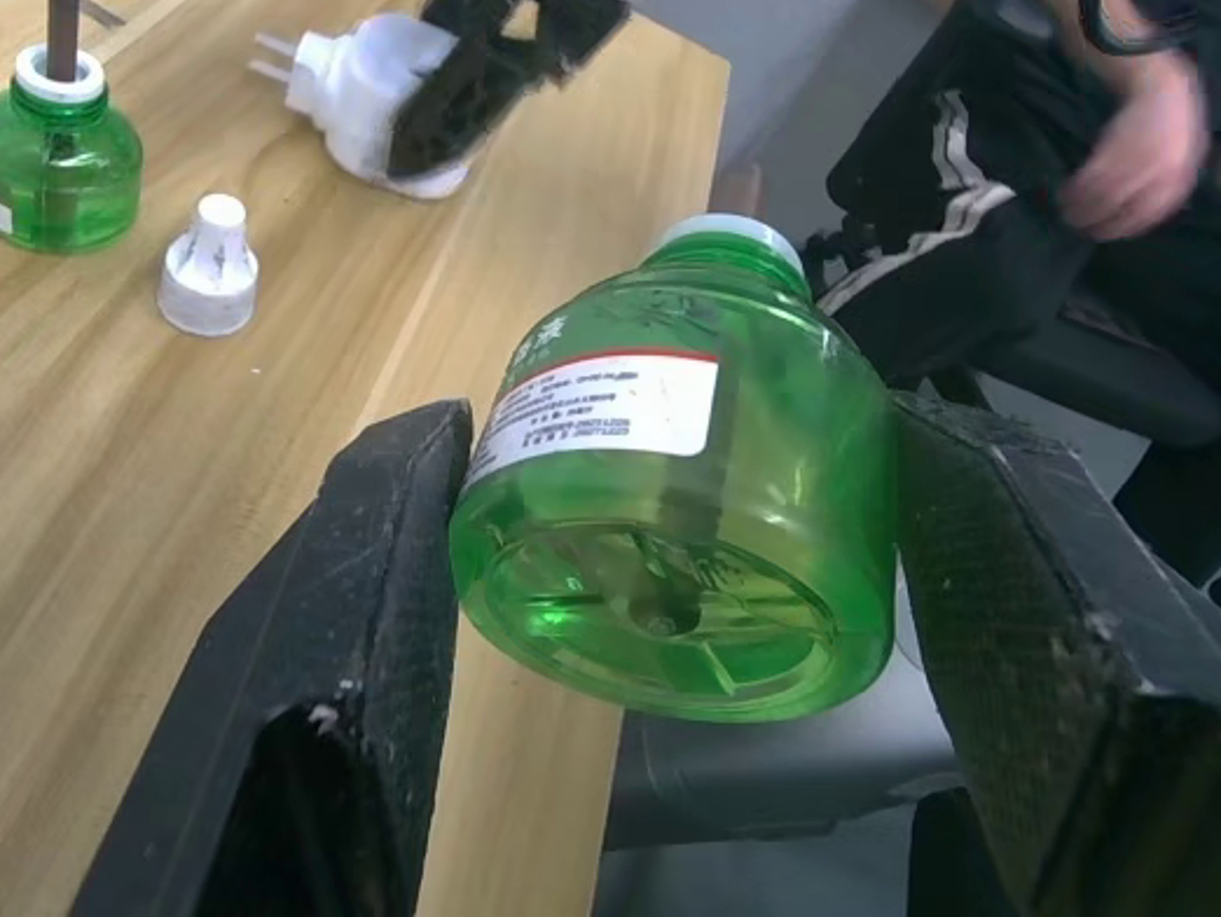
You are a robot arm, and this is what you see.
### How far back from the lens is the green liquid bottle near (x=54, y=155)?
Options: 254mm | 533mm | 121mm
254mm

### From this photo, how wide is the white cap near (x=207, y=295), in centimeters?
2.6cm

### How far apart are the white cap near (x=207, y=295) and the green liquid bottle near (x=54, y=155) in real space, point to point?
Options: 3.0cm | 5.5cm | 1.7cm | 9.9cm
5.5cm

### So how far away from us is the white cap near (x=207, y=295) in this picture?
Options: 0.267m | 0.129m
0.267m

